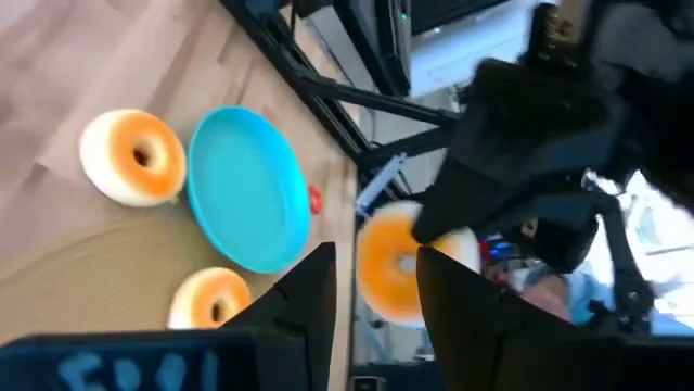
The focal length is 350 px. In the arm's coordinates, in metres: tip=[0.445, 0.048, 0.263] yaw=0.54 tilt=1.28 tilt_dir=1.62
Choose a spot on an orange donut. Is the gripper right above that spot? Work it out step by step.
Orange donut: pixel (213, 293)
Where the gripper would land: (24, 362)
Gap right in the image ≈ 0.100 m
Gap up in the image ≈ 0.073 m
Image right, in the arm's axes = (cos(yaw), sin(yaw)) = (cos(0.54), sin(0.54)) = (0.858, 0.514)
Image up, in the arm's axes = (-sin(yaw), cos(yaw)) = (-0.514, 0.858)
Move = gap right * image right + gap up * image up = 0.100 * (0.858, 0.514) + 0.073 * (-0.514, 0.858) = (0.048, 0.114) m
Goal = tip + move = (0.445, 0.048) + (0.048, 0.114) = (0.493, 0.162) m
Length of the move = sqrt(0.048^2 + 0.114^2) = 0.124 m
Lined up (within 0.02 m)? 0.124 >= 0.02, so no
